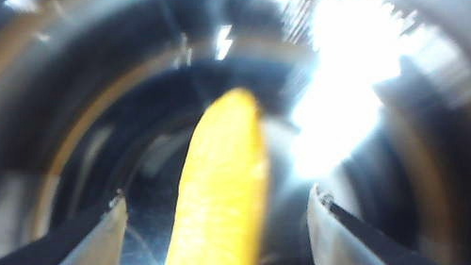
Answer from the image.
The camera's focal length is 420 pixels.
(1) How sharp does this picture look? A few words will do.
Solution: Blurry, with motion smear
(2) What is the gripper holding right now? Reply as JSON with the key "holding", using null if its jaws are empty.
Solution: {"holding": null}
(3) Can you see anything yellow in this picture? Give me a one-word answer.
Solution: Yes
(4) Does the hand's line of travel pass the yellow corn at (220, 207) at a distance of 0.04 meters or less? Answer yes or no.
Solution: Yes
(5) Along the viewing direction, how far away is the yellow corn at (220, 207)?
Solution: 0.170 meters.
